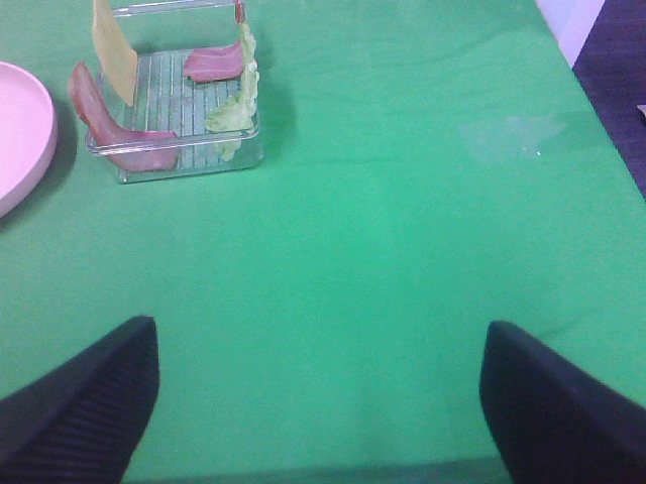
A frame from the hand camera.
Identify whichever of point (451,454) and point (124,188) lies farther from the camera.

point (124,188)

If I'm looking through this camera, how far away is point (21,114), in inches? Number only.

17.5

At what distance from the camera does point (210,301) appear, in inches? Number only.

14.1

Could you estimate how far point (14,111) is from the camera, in inches? Number only.

17.8

How long would a straight line from point (14,111) to point (451,454) be, in inches? Number only.

17.6

